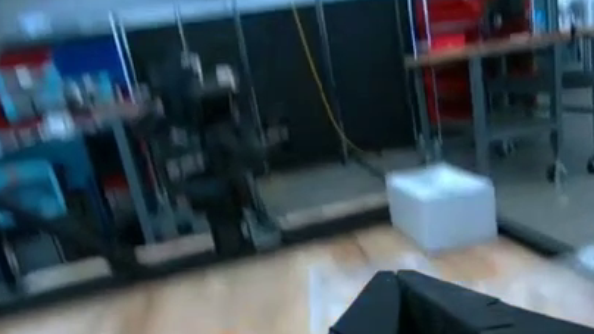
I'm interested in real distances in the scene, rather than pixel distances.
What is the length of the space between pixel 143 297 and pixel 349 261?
29.6 centimetres

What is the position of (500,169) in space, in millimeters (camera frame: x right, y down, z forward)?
(1658, 22, 3737)

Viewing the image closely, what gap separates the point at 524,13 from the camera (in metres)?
3.793

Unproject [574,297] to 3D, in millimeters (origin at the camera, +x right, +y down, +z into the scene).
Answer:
(274, 129, 435)

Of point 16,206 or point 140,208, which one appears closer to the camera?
point 16,206

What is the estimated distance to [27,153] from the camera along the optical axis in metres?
2.486

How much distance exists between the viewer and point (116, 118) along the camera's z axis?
2562 mm

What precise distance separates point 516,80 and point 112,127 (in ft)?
9.332

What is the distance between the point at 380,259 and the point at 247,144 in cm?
24.3

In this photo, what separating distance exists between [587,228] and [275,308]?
2322 mm

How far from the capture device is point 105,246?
722 mm

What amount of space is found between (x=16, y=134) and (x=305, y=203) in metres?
1.777

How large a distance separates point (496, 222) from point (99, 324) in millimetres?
545

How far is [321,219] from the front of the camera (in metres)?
0.808

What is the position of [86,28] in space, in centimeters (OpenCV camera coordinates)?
(-143.1, -93.6, 351.6)

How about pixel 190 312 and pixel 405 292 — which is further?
pixel 190 312

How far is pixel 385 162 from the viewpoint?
166.63 inches

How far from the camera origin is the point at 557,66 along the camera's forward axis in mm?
3214

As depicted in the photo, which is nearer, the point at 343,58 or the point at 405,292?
the point at 405,292

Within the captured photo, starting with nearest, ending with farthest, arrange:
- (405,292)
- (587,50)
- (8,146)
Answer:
(405,292)
(8,146)
(587,50)

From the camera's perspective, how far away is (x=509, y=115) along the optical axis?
3900mm

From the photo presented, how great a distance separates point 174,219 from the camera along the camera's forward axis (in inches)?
112.46

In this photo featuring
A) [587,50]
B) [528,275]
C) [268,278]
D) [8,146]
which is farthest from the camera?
[587,50]
